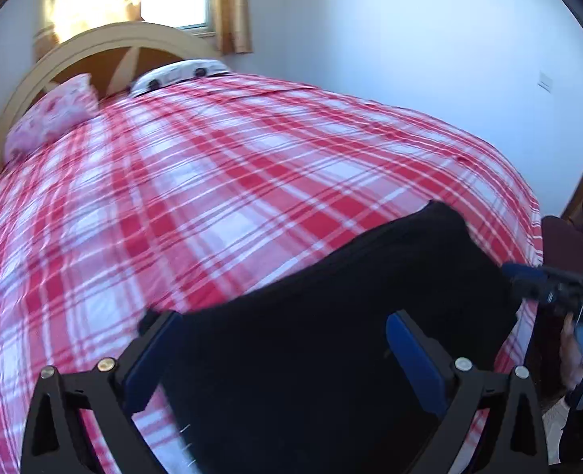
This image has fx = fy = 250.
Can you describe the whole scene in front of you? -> I see a bed with a red-and-white plaid cover, and a large dark cloth lies across the near part of it. Patterned pillows rest by a curved headboard at the far end, near a window with curtains. My gripper's bluish fingers are at the bottom of the view.
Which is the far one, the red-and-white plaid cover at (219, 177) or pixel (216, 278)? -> red-and-white plaid cover at (219, 177)
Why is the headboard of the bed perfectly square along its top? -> It isn't square; its top edge is curved.
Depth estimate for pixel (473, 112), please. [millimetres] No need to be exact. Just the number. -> 1019
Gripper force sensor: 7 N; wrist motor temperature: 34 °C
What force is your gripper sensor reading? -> 7 N
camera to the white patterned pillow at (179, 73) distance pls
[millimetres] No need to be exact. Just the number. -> 1018
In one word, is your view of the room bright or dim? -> Bright
